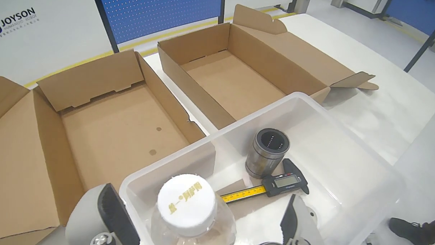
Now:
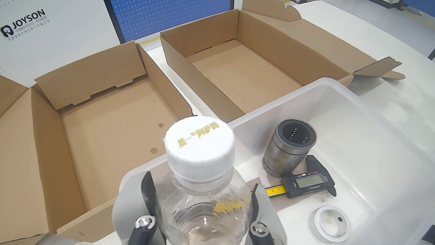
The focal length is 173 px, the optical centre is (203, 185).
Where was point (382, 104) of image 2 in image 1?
[356, 113]
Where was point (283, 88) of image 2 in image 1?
[269, 97]
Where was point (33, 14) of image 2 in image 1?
[23, 12]
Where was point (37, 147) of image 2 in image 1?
[44, 147]
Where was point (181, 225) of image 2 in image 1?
moved
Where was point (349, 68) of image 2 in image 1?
[327, 81]
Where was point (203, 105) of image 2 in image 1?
[199, 112]
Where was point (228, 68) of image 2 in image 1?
[220, 77]
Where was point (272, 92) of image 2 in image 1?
[259, 101]
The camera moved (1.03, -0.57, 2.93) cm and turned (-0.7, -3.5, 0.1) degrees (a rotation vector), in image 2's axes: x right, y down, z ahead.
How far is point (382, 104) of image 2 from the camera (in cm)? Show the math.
Same point in image 1: (356, 113)
Lens distortion: too large to triangulate
Depth ≈ 32.7 cm
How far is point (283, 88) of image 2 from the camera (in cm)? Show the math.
Same point in image 1: (269, 97)
Lens distortion: small
Corrected for the turn = (269, 97) rotated by (0.7, 3.5, -0.1) degrees = (282, 92)
Disparity in y = 92 - 88 = 4 px, too small to triangulate
Depth ≈ 34.9 cm
